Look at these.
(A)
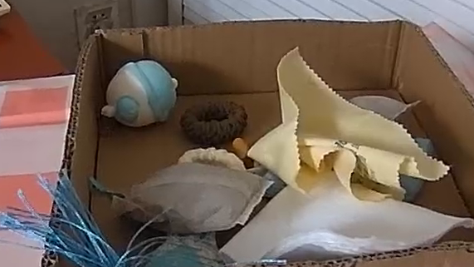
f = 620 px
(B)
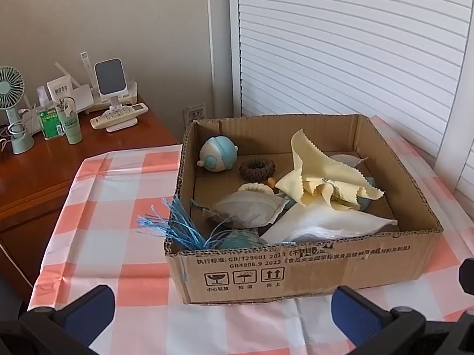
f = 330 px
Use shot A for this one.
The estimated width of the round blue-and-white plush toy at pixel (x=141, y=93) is 5 cm.
